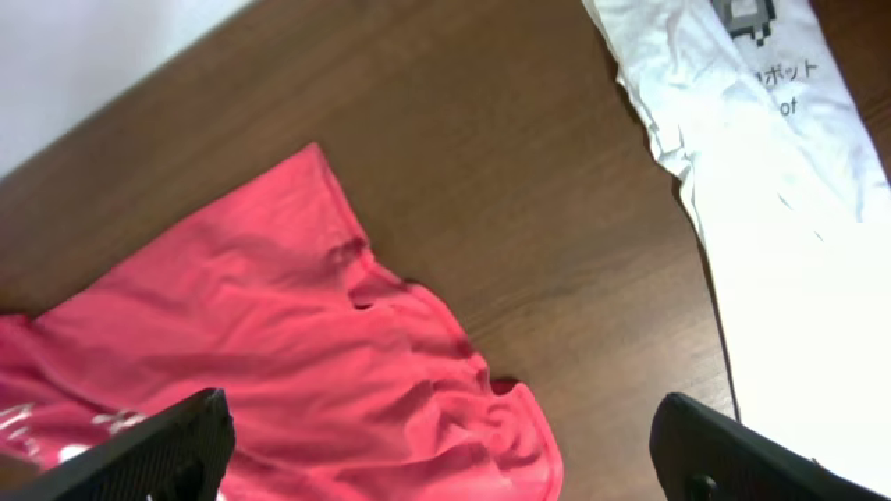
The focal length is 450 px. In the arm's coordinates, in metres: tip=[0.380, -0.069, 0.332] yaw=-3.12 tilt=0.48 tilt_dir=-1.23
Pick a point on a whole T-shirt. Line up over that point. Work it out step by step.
Whole T-shirt: at (255, 308)
Where the gripper would land: (501, 297)
Offset right in the picture ≈ -0.252 m
Offset up in the picture ≈ -0.015 m
Picture right, in the arm's axes = (cos(yaw), sin(yaw)) = (cos(-3.12), sin(-3.12)) = (-1.000, -0.022)
Picture up, in the arm's axes = (-sin(yaw), cos(yaw)) = (0.022, -1.000)
Move = offset right × picture right + offset up × picture up = -0.252 × (-1.000, -0.022) + (-0.015) × (0.022, -1.000) = (0.252, 0.021) m
New position = tip + move = (0.380, -0.069) + (0.252, 0.021) = (0.632, -0.048) m
Distance to move = √(0.252² + 0.021²) = 0.253 m
Lined up before the move (within 0.02 m)? 0.253 ≥ 0.02, so no
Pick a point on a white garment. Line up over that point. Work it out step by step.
White garment: at (771, 159)
Where the gripper would land: (501, 297)
Offset right in the picture ≈ 0.230 m
Offset up in the picture ≈ 0.122 m
Picture right, in the arm's axes = (cos(yaw), sin(yaw)) = (cos(-3.12), sin(-3.12)) = (-1.000, -0.022)
Picture up, in the arm's axes = (-sin(yaw), cos(yaw)) = (0.022, -1.000)
Move = offset right × picture right + offset up × picture up = 0.230 × (-1.000, -0.022) + 0.122 × (0.022, -1.000) = (-0.227, -0.127) m
New position = tip + move = (0.380, -0.069) + (-0.227, -0.127) = (0.153, -0.196) m
Distance to move = √((-0.227)² + (-0.127)²) = 0.260 m
Lined up before the move (within 0.02 m)? 0.260 ≥ 0.02, so no
